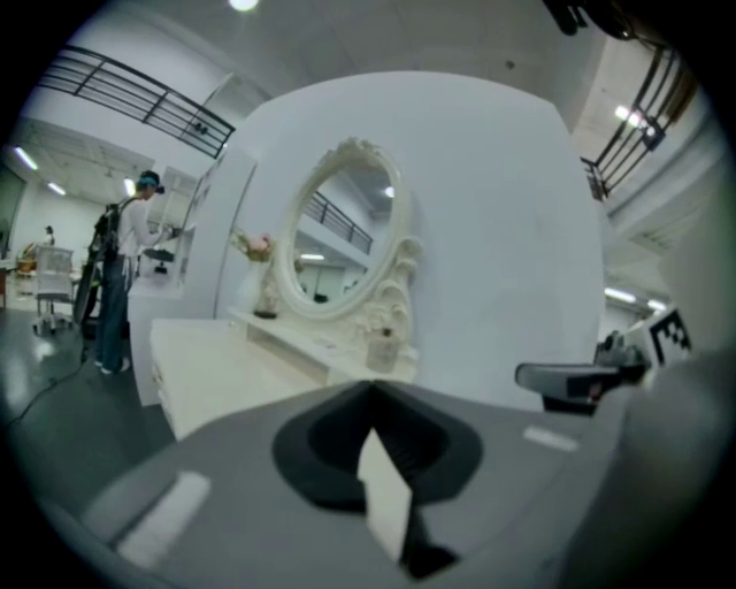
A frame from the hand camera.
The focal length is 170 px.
From the viewpoint of this photo, the surface at (510, 245) is 39 centimeters away.
From the viewpoint of this photo, the surface at (266, 182) is 93 centimeters away.
From the viewpoint of this photo, the surface at (390, 269) is 45 centimeters away.
From the viewpoint of this photo, the surface at (271, 268) is 67 centimeters away.
From the viewpoint of this photo, the surface at (483, 215) is 42 centimeters away.
From the viewpoint of this photo, the surface at (284, 152) is 90 centimeters away.
